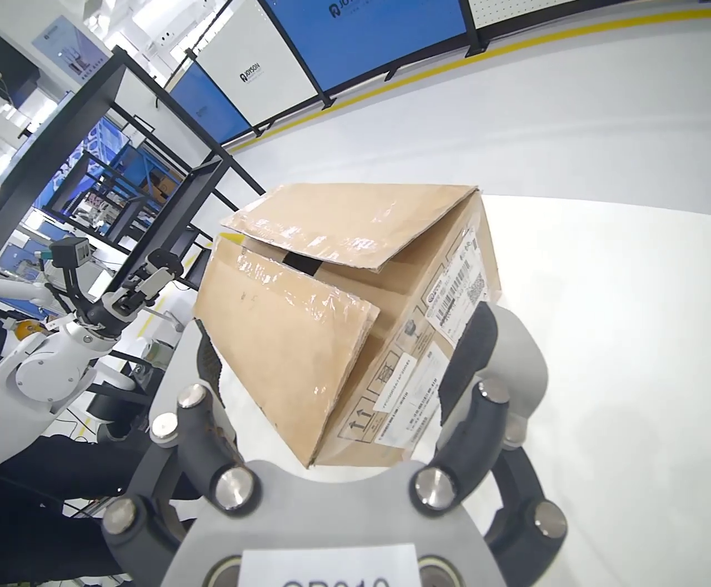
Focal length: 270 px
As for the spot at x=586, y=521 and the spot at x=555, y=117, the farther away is the spot at x=555, y=117.
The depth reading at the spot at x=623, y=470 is 0.199m.
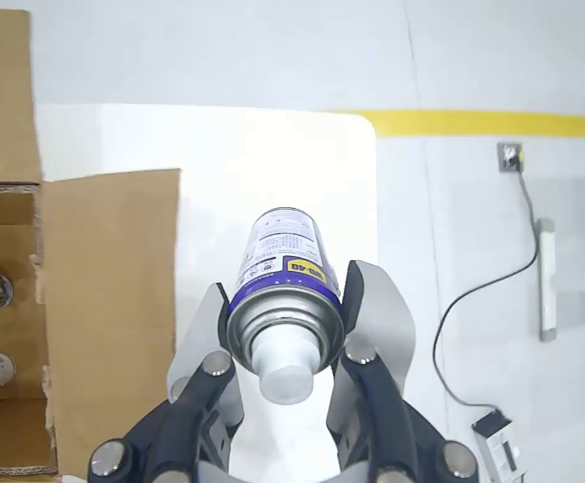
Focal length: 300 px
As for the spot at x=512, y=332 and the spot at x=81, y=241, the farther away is the spot at x=512, y=332.
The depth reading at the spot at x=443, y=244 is 1.077m.
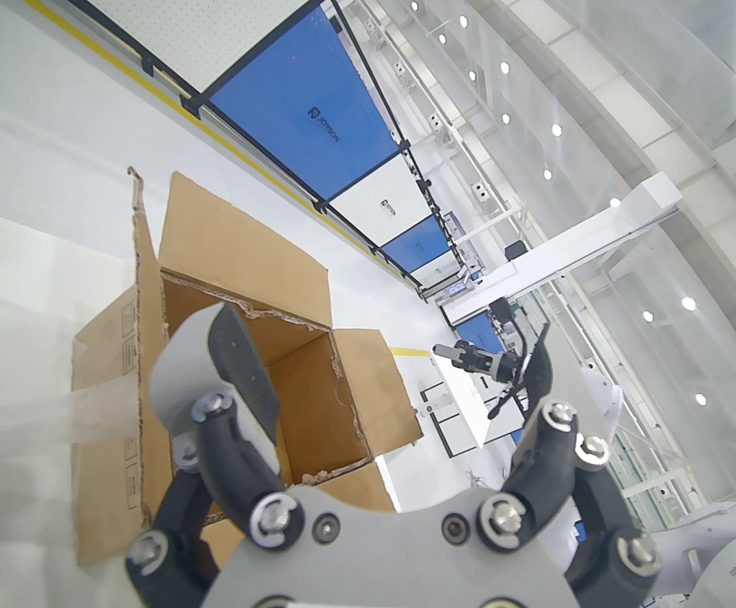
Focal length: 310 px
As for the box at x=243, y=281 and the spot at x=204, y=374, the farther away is the box at x=243, y=281.
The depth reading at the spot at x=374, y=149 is 2.860m.
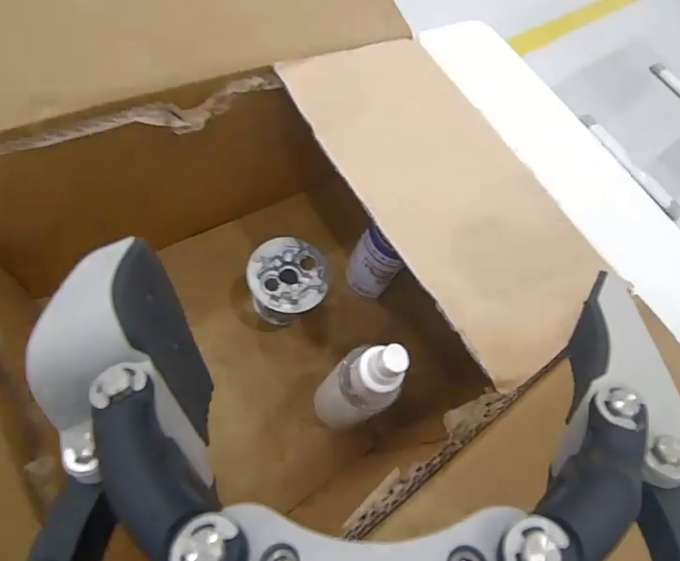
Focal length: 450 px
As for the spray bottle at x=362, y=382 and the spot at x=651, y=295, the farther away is the spot at x=651, y=295.
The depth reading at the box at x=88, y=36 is 0.231m.
